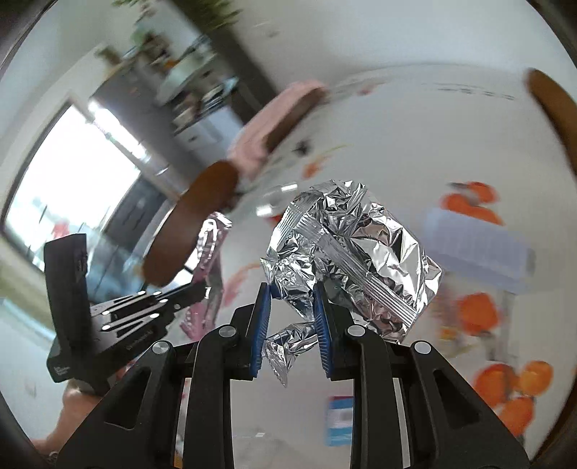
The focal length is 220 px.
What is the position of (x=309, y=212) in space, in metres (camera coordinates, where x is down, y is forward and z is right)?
(-0.015, 0.135, 0.011)

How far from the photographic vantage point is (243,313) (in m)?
0.09

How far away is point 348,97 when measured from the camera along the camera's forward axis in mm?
646

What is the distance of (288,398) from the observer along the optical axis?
0.834ft

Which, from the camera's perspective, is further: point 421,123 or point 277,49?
point 277,49

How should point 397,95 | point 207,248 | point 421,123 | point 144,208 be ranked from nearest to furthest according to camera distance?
point 207,248 < point 421,123 < point 397,95 < point 144,208

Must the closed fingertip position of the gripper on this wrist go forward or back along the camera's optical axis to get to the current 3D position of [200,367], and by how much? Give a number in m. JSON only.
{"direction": "back", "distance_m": 0.074}

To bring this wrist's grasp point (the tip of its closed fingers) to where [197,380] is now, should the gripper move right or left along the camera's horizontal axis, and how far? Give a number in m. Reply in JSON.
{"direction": "left", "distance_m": 0.029}

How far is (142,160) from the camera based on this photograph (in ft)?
5.88

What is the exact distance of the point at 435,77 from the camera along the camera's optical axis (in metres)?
0.48

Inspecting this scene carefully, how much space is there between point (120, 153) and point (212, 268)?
7.591 feet

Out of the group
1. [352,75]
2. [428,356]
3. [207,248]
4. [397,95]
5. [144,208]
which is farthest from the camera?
[144,208]

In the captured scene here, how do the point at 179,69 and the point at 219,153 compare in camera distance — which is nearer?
the point at 179,69

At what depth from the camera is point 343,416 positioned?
0.21m

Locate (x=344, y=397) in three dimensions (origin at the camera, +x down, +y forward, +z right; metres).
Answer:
(0.207, 0.223, 0.066)

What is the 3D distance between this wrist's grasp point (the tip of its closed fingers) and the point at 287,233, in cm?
3.8

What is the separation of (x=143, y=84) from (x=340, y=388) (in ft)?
7.07

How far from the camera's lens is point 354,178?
0.42m

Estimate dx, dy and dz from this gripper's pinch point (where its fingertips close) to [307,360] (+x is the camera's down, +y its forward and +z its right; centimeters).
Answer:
(13.9, 14.8, 1.9)

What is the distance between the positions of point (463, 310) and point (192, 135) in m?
1.75

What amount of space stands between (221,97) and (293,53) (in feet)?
1.48

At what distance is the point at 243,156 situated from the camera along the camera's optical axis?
2.147ft

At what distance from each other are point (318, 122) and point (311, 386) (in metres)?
0.69

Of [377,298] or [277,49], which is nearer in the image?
[377,298]

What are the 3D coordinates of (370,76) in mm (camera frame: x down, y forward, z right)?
(-647, 681, 315)

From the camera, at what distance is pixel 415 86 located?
50.3cm

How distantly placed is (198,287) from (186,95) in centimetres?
186.4
